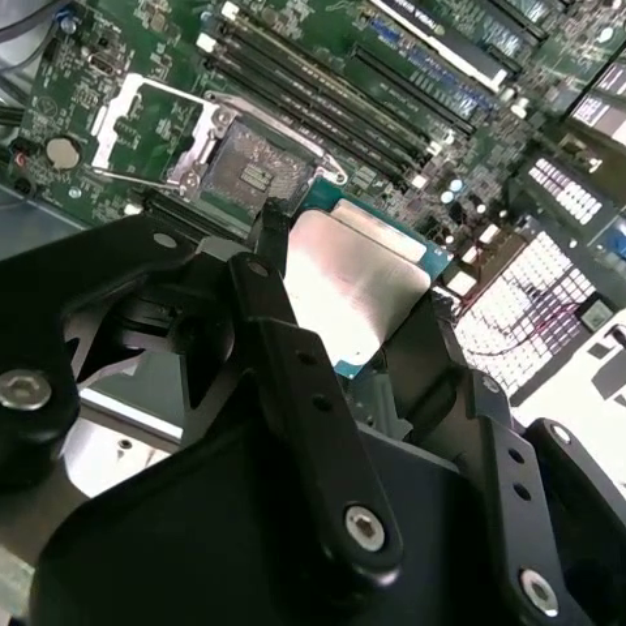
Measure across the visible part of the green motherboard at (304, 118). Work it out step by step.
Physical size: about 33.3 cm
Edges: (25, 118), (558, 118)
Apparent size = 558 - 25 = 533 px
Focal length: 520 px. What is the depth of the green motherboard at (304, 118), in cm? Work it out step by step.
Depth = focal length * physical size / apparent size = 520 * 33.3 / 533 = 32.5 cm
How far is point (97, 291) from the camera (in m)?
0.085
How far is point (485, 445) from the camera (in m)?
0.092
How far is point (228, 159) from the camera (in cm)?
33.2
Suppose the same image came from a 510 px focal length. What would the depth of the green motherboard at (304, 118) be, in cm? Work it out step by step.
Depth = focal length * physical size / apparent size = 510 * 33.3 / 533 = 31.9 cm
